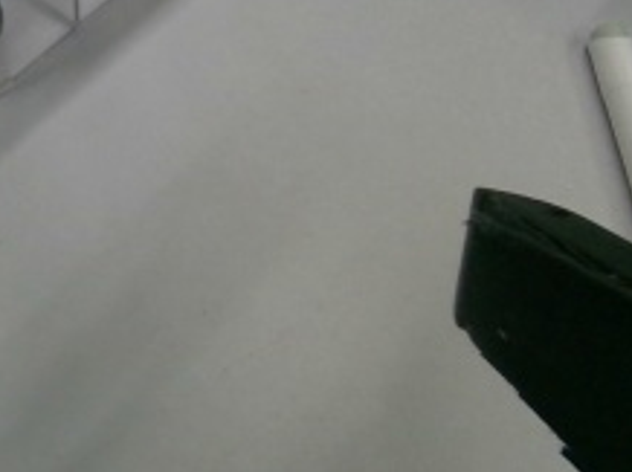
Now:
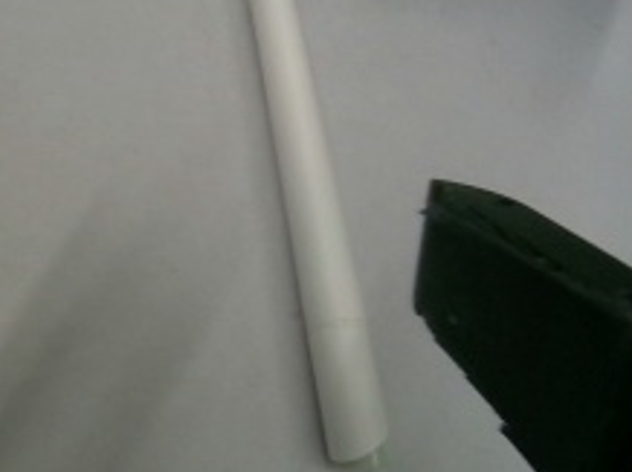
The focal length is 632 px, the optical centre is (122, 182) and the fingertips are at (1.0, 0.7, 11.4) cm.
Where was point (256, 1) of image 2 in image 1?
[612, 93]
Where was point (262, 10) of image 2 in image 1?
[620, 101]
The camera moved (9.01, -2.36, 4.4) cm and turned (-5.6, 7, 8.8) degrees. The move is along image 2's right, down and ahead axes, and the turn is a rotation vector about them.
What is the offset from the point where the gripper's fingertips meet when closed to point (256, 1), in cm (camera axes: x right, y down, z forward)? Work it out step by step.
Same point in image 1: (612, 93)
Lens distortion: small
Corrected for the turn = (612, 93) rotated by (5.6, -7, -8.8) degrees = (486, -26)
Shift in x = 486 - 256 = 230 px
Pixels from centre = 486 - 122 = 364 px
Depth = (focal length * move right - pixels from centre * move ahead) / shift = (632 * 9.01 - 364 * 4.4) / 230 = (5694.32 - 1601.6) / 230 = 4092.72 / 230 = 17.8 cm
Right of the camera = (x - centre x) * depth / focal length = (256 - 122) * 17.8 / 632 = 3.8 cm
Down from the camera = (y - centre y) * depth / focal length = (1 - 182) * 17.8 / 632 = -5.1 cm
Offset = (right, down, depth) - fingertips = (3.8, -5.1, 17.8) - (1.0, 0.7, 11.4) = (2.8, -5.8, 6.4) cm
Would closing now pinch that exact spot? no
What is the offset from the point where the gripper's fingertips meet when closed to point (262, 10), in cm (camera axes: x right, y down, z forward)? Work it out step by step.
Same point in image 1: (620, 101)
Lens distortion: small
Corrected for the turn = (620, 101) rotated by (5.6, -7, -8.8) degrees = (494, -19)
Shift in x = 494 - 262 = 232 px
Pixels from centre = 494 - 122 = 372 px
Depth = (focal length * move right - pixels from centre * move ahead) / shift = (632 * 9.01 - 372 * 4.4) / 232 = (5694.32 - 1636.8) / 232 = 4057.52 / 232 = 17.5 cm
Right of the camera = (x - centre x) * depth / focal length = (262 - 122) * 17.5 / 632 = 3.9 cm
Down from the camera = (y - centre y) * depth / focal length = (10 - 182) * 17.5 / 632 = -4.8 cm
Offset = (right, down, depth) - fingertips = (3.9, -4.8, 17.5) - (1.0, 0.7, 11.4) = (2.9, -5.5, 6.1) cm
Would closing now pinch that exact spot? no
